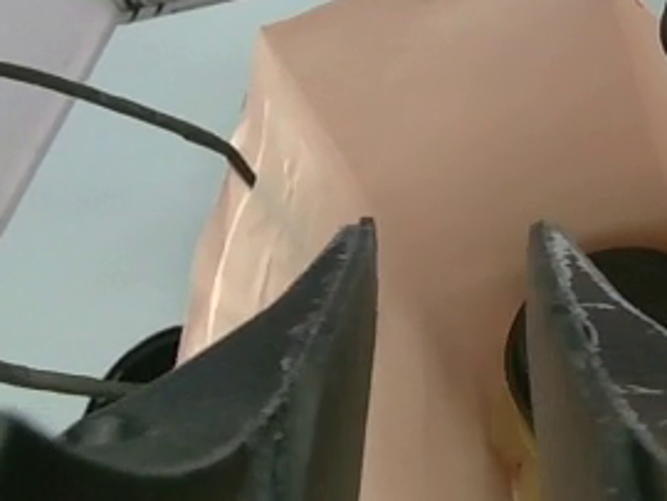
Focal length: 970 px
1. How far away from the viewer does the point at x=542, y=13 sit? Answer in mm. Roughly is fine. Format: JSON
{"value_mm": 300}
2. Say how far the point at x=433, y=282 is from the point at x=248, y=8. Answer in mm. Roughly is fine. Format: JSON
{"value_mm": 520}
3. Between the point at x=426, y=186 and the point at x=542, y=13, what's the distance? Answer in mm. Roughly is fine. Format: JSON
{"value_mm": 83}
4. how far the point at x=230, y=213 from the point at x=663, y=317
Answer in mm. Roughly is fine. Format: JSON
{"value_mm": 174}
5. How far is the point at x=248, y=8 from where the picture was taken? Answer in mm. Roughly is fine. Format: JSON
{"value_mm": 848}
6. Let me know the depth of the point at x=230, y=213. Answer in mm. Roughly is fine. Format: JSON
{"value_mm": 274}
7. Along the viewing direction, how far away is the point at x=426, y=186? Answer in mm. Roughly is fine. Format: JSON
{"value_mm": 356}
